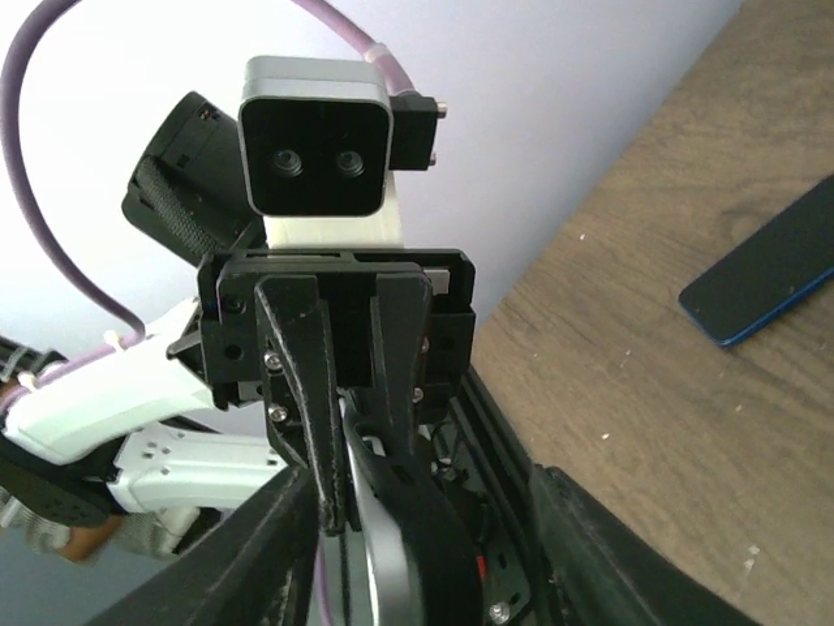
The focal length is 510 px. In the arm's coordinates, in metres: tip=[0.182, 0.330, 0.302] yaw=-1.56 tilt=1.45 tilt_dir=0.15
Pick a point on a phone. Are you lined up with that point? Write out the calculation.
Phone: pixel (777, 266)
Spot straight below the gripper: (422, 496)
Error right in the image ≈ 0.087 m
Error up in the image ≈ 0.266 m
Image right, in the arm's axes = (cos(yaw), sin(yaw)) = (cos(-1.56), sin(-1.56)) = (0.011, -1.000)
Image up, in the arm's axes = (-sin(yaw), cos(yaw)) = (1.000, 0.011)
Move = error right · image right + error up · image up = 0.087 · (0.011, -1.000) + 0.266 · (1.000, 0.011) = (0.267, -0.084) m
New position = tip + move = (0.182, 0.330) + (0.267, -0.084) = (0.449, 0.246) m
Distance to move = √(0.267² + (-0.084)²) = 0.280 m
Lined up (within 0.02 m)? 0.280 ≥ 0.02, so no
